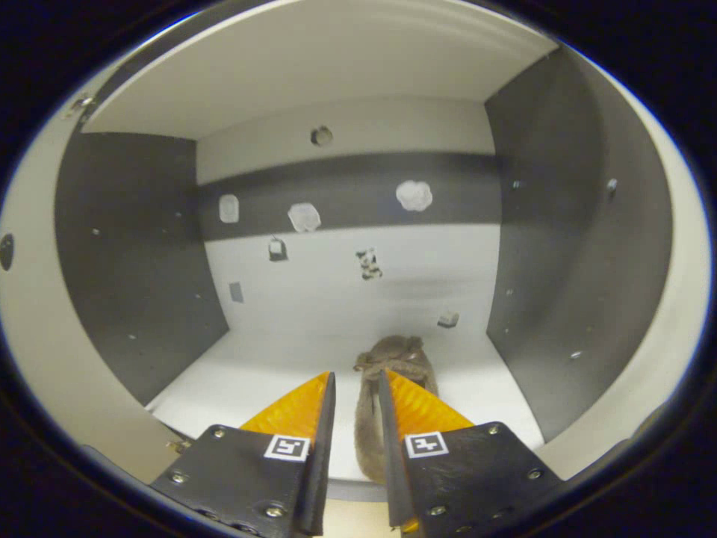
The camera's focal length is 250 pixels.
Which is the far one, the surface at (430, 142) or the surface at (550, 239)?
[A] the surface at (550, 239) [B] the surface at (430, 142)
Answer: B
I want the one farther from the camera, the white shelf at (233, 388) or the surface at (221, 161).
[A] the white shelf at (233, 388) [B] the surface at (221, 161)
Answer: B
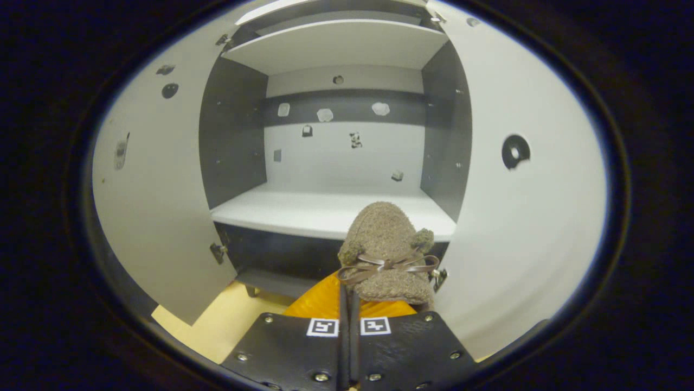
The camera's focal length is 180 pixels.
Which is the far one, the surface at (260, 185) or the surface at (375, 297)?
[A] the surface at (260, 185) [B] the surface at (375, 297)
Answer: A
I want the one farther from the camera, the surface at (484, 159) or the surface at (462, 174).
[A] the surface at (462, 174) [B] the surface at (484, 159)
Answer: A
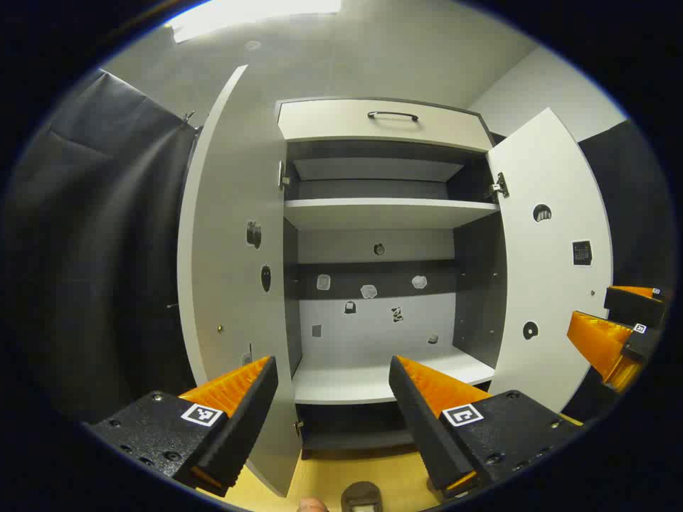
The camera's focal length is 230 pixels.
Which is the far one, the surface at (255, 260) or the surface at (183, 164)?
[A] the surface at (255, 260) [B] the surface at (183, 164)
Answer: B
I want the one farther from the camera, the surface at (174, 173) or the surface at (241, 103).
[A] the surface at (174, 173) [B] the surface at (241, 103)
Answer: A
